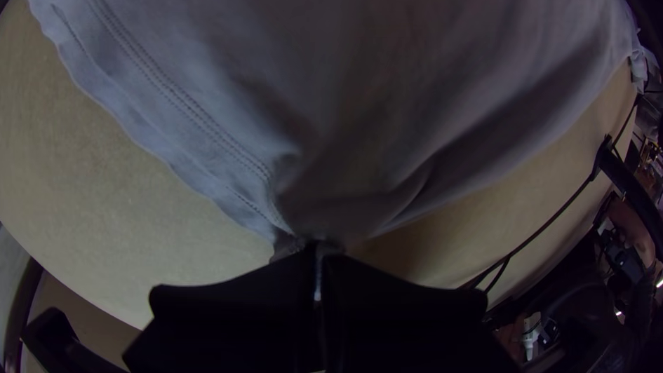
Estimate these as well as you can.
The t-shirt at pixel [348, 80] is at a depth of 7.4 cm.
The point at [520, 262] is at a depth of 22.4 cm.
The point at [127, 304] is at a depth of 15.6 cm.
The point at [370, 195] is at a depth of 10.3 cm.
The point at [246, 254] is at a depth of 12.3 cm.
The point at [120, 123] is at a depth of 6.7 cm.
